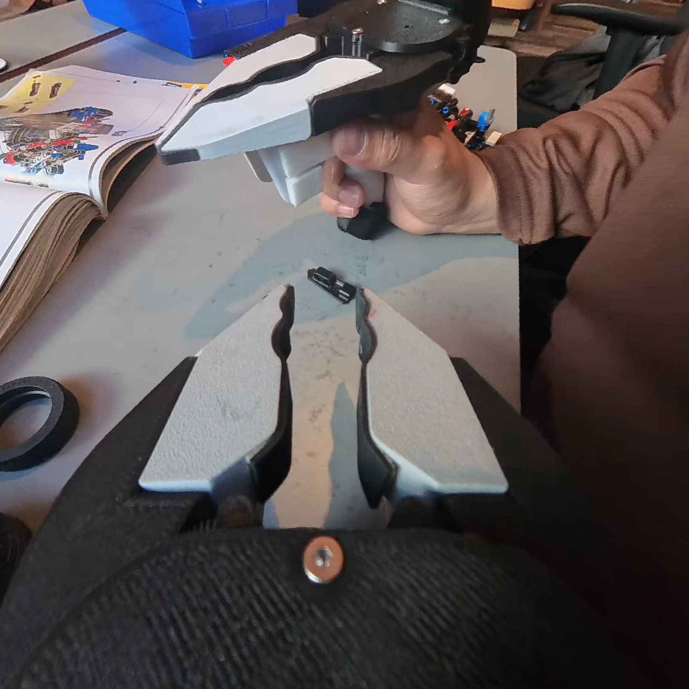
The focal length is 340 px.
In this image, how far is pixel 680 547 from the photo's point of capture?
15.1 centimetres

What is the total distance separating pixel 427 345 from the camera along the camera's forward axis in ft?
0.33

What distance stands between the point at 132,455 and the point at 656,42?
1498 mm

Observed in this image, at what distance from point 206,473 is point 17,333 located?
0.21m

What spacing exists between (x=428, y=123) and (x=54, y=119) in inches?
14.11

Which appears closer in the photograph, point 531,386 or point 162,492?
point 162,492

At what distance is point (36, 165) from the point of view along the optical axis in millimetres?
227

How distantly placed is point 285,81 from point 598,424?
0.23 m

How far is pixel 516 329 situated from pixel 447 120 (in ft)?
0.78

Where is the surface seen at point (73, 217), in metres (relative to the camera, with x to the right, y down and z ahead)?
(-0.184, -0.087, 0.216)

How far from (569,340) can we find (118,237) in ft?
1.04

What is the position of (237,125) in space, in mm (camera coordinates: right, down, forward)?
(-44, -91, 132)

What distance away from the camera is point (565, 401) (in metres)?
0.21

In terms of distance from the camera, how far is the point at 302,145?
0.16 metres

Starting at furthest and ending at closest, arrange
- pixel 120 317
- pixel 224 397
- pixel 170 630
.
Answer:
pixel 120 317 → pixel 224 397 → pixel 170 630

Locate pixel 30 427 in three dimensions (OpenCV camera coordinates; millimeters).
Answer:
(-156, 41, 164)

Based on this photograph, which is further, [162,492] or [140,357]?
[140,357]

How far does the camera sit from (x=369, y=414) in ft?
0.26

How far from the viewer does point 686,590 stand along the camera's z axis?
148 millimetres

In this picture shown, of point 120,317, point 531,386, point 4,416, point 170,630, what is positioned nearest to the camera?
point 170,630

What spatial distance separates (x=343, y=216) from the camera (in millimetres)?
234

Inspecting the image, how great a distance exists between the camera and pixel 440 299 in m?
0.23

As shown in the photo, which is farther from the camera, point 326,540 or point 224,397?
point 224,397
